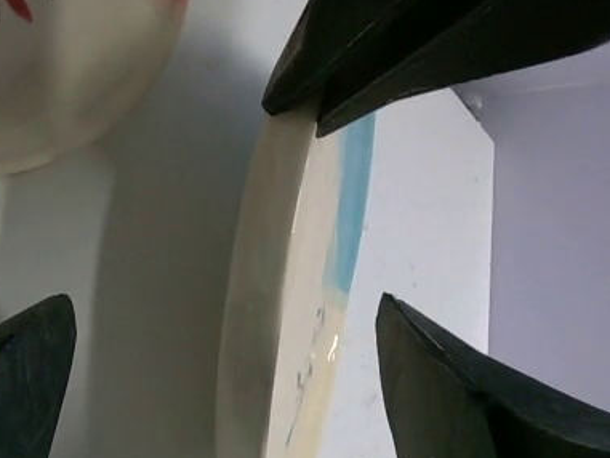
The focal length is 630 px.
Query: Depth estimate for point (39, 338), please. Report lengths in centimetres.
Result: 12.1 centimetres or so.
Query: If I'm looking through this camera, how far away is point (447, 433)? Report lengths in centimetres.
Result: 9.8 centimetres from the camera.
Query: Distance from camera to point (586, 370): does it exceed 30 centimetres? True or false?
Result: True.
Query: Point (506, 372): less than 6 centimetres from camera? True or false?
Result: False.
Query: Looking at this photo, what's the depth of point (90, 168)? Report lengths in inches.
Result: 8.2 inches or so.
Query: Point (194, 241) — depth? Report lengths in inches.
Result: Maybe 10.0 inches.
